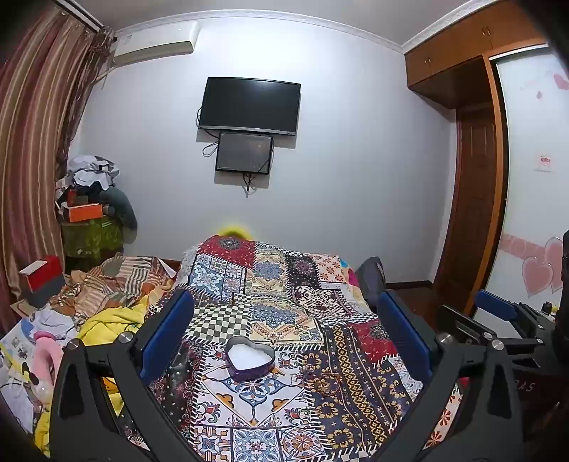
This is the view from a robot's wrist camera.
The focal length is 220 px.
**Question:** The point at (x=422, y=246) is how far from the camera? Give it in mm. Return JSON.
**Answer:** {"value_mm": 1902}

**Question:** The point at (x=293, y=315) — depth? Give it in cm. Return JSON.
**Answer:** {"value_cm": 52.7}

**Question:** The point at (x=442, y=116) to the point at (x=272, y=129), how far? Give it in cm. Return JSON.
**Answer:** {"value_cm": 181.5}

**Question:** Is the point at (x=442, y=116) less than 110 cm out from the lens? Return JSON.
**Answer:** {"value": false}

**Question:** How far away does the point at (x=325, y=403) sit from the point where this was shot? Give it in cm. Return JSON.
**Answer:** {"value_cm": 27.9}

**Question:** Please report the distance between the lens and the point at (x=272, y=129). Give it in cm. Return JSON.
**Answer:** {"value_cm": 144.1}

